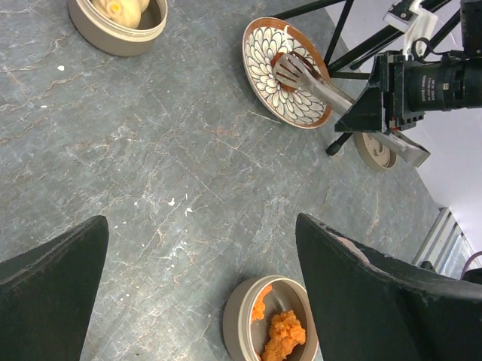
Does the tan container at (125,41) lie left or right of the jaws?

left

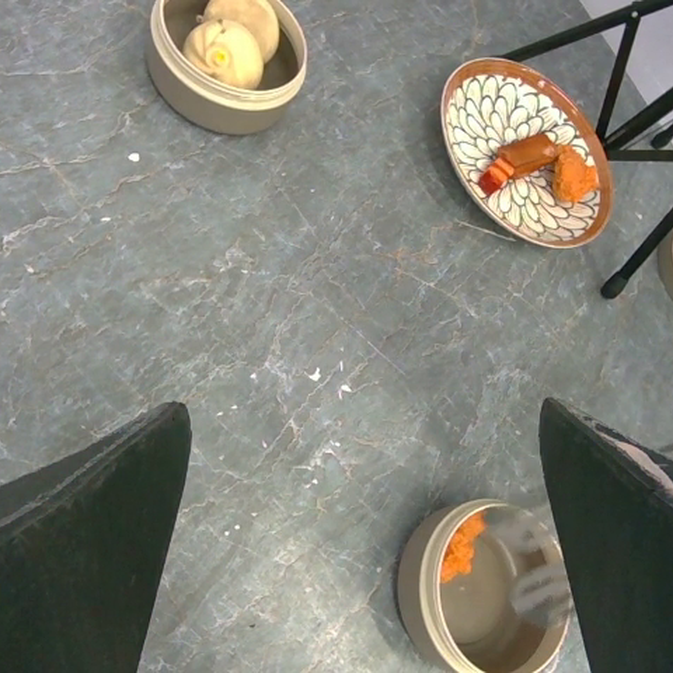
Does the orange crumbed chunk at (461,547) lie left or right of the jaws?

right

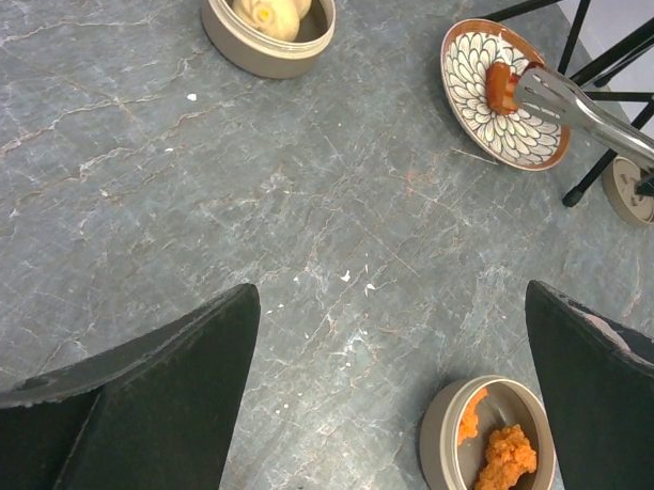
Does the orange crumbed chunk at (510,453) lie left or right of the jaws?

right

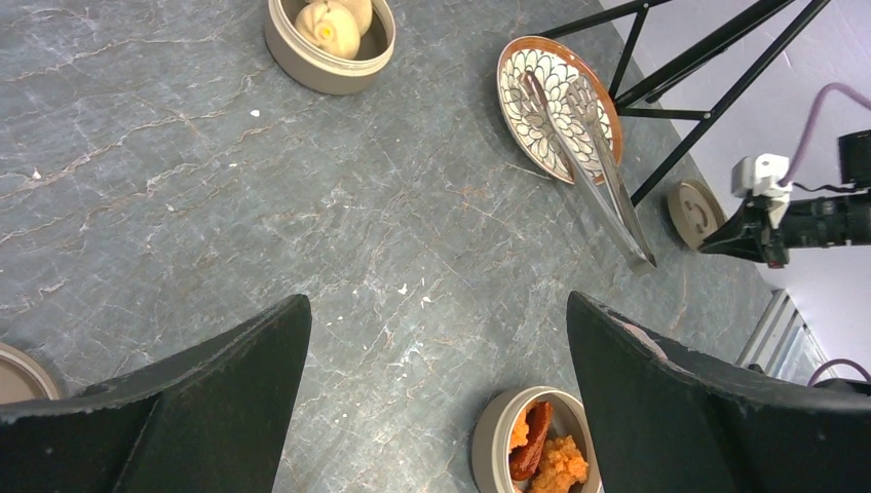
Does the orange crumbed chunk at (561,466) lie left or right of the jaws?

right

